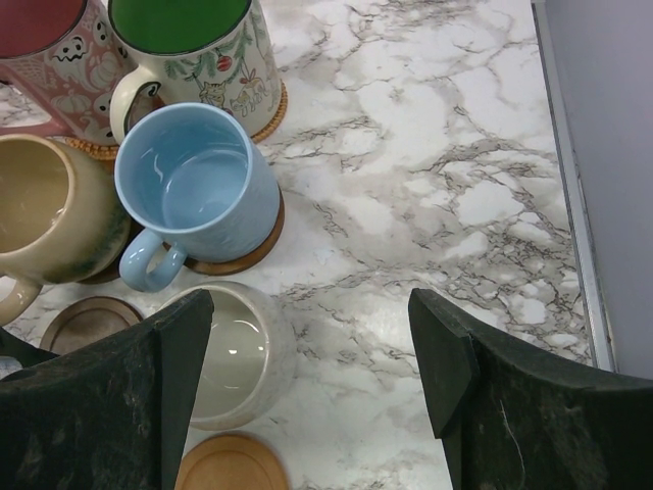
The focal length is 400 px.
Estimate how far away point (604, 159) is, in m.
0.359
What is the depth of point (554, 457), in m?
0.062
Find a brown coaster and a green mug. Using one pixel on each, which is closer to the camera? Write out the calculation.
Brown coaster: pixel (92, 319), depth ≈ 32.3 cm
Green mug: pixel (196, 50), depth ≈ 25.5 cm
Comparison: 25.5 < 32.3
Closer to the camera: green mug
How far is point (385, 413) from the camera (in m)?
0.308
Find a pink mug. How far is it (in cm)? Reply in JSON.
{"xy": [62, 56], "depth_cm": 25.8}
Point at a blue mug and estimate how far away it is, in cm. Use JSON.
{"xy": [196, 183], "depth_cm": 34.1}
